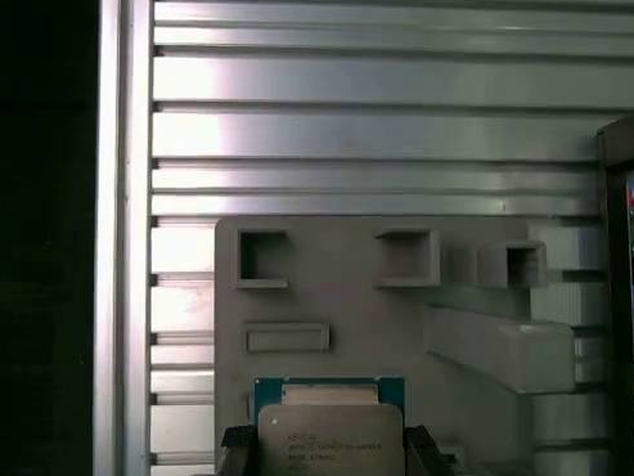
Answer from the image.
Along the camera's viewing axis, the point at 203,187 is 35 centimetres out.
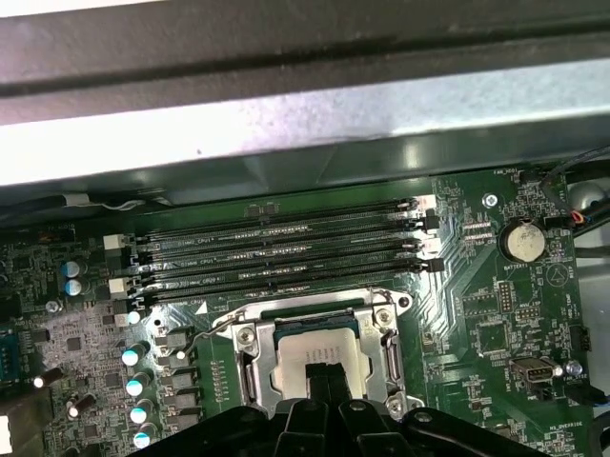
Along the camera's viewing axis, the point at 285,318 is 19 centimetres out.
